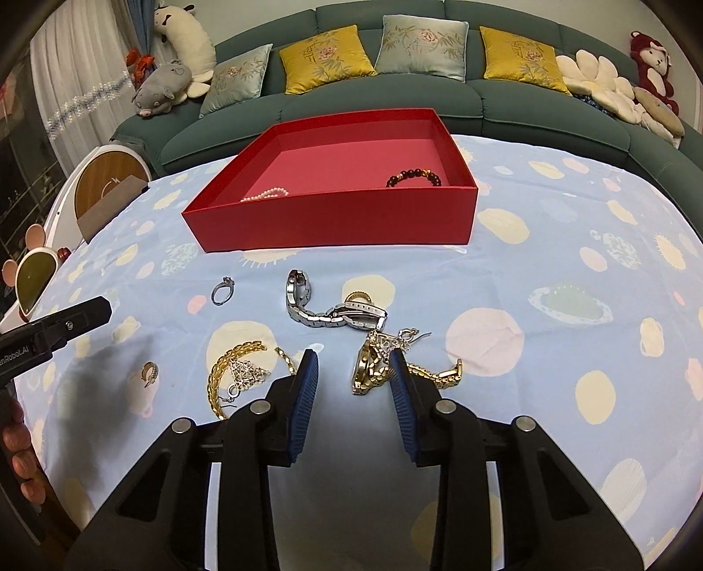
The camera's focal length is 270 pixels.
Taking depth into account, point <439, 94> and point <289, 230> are eighty-four centimetres apart.
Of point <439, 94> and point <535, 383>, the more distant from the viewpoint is point <439, 94>.
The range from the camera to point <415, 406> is eight centimetres.
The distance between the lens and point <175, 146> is ninety-four centimetres.
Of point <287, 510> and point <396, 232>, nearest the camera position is point <287, 510>.
